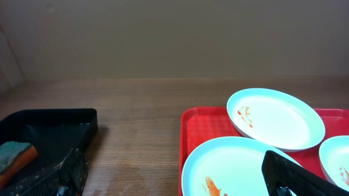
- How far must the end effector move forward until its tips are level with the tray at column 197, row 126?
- 0.245 meters
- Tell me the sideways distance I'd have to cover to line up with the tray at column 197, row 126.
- 0.049 meters right
